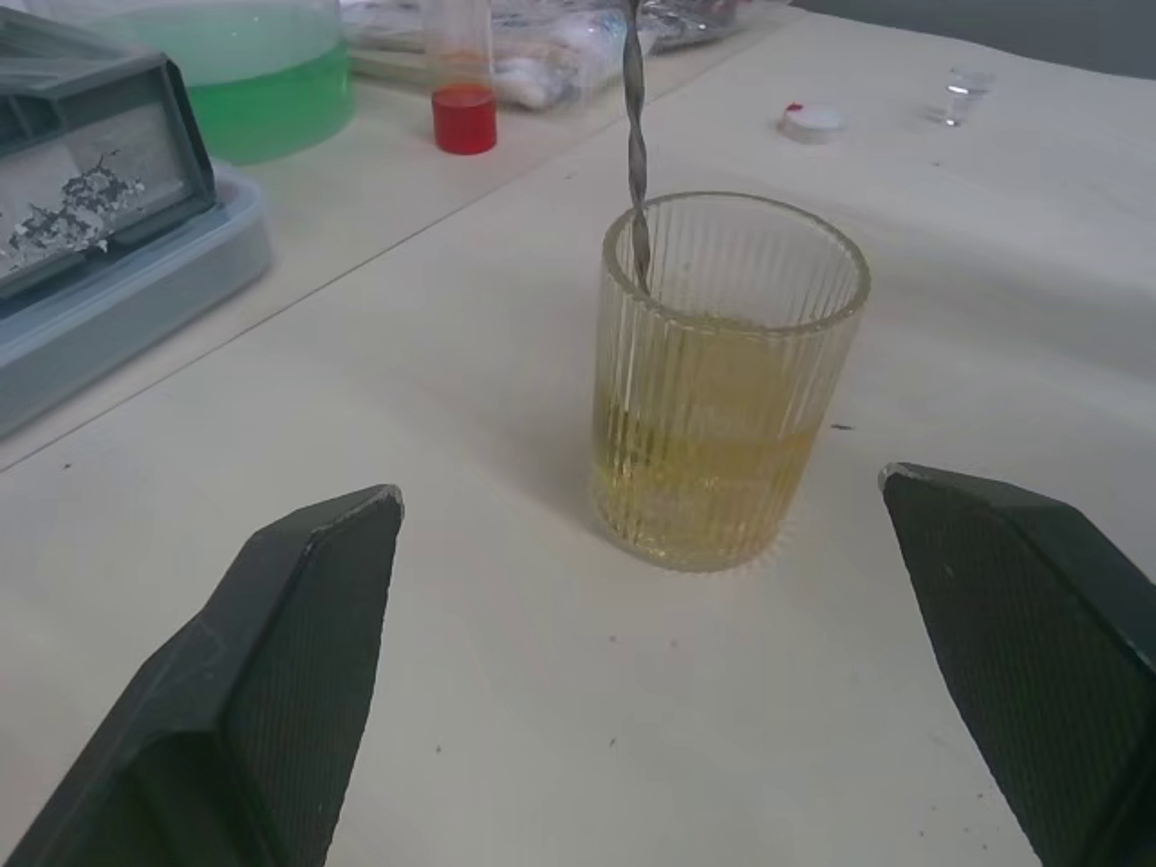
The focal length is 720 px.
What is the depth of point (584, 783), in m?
0.17
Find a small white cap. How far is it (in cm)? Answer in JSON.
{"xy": [813, 125], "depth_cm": 44.4}
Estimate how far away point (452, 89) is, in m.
0.40
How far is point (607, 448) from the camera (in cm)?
20.8
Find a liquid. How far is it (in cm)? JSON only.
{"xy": [699, 456], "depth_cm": 19.2}
